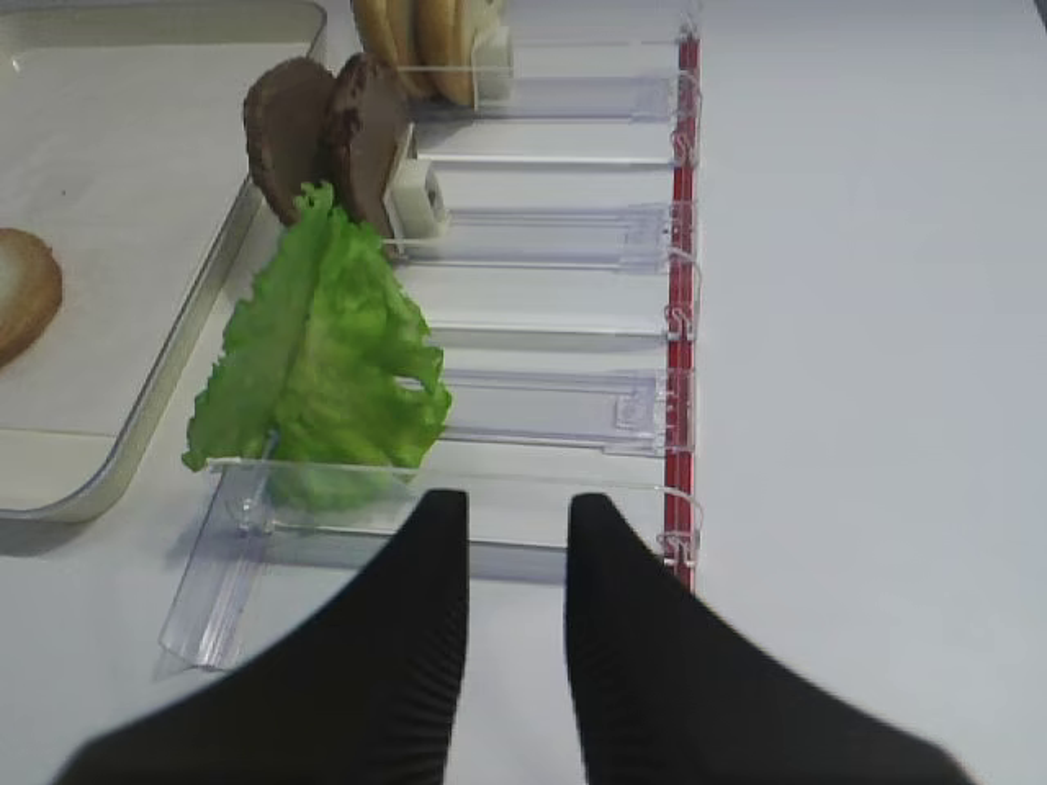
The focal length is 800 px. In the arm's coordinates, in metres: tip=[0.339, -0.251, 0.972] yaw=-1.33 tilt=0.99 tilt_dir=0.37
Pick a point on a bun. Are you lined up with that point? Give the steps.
Bun: pixel (30, 273)
Spot straight below the gripper: (619, 740)
Offset right in the picture ≈ -0.271 m
Offset up in the picture ≈ 0.212 m
Picture right, in the arm's axes = (cos(yaw), sin(yaw)) = (cos(-1.33), sin(-1.33)) = (0.238, -0.971)
Picture up, in the arm's axes = (-sin(yaw), cos(yaw)) = (0.971, 0.238)
Move = offset right × picture right + offset up × picture up = -0.271 × (0.238, -0.971) + 0.212 × (0.971, 0.238) = (0.141, 0.314) m
Target = tip + move = (0.339, -0.251) + (0.141, 0.314) = (0.480, 0.063) m
Length of the move = √(0.141² + 0.314²) = 0.344 m
Lined up (within 0.02 m)? 0.344 ≥ 0.02, so no
